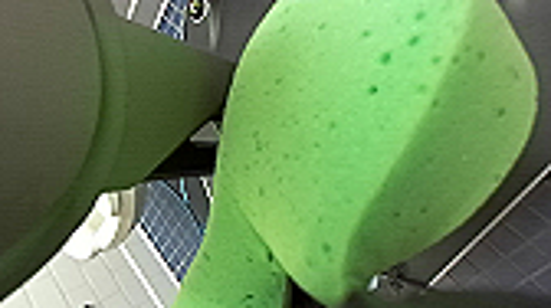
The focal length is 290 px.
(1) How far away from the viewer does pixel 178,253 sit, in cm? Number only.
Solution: 104.6
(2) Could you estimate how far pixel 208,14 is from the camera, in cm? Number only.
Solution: 56.6
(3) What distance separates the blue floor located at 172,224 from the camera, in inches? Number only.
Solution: 41.2
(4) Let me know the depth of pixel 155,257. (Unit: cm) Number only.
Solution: 109.4
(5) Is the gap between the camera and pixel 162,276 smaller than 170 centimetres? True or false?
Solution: true
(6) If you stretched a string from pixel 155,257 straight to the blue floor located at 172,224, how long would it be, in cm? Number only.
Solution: 16.7
